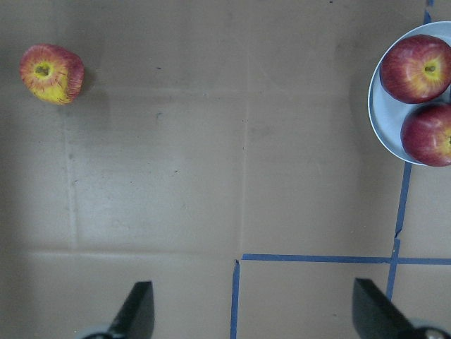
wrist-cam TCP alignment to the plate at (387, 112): right: 8.0 inches; up: 4.3 inches
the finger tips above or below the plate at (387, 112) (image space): below
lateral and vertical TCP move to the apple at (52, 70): left: 8.6 inches; up: 6.0 inches
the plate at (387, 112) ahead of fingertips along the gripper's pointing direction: 11.4 inches
